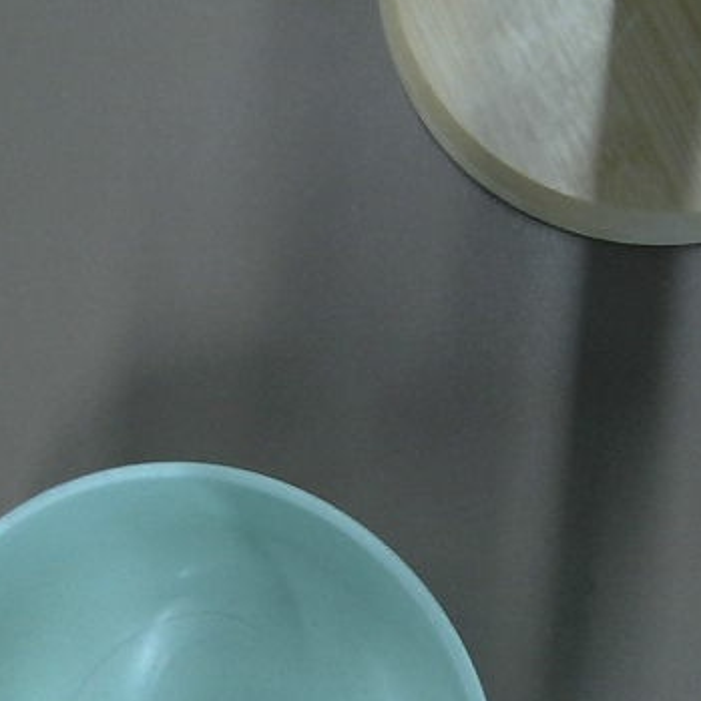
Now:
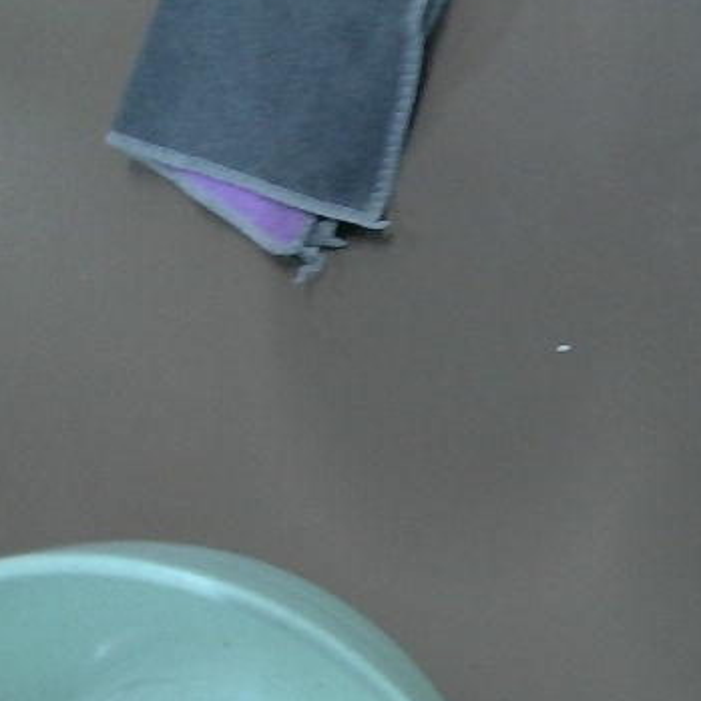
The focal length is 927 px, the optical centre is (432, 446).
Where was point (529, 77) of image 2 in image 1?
out of view
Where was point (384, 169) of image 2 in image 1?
out of view
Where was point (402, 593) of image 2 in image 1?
out of view
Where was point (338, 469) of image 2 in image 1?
out of view
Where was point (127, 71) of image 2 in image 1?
out of view
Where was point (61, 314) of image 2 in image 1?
out of view
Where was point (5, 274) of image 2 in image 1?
out of view
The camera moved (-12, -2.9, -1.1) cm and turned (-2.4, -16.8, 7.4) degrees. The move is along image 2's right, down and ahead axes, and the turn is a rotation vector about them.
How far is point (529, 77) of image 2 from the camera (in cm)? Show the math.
Match in image 1: out of view, so can't triangulate
Estimated depth ~ 31.3 cm
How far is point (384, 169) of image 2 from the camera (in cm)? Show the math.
Match in image 1: out of view, so can't triangulate
Estimated depth ~ 33.4 cm
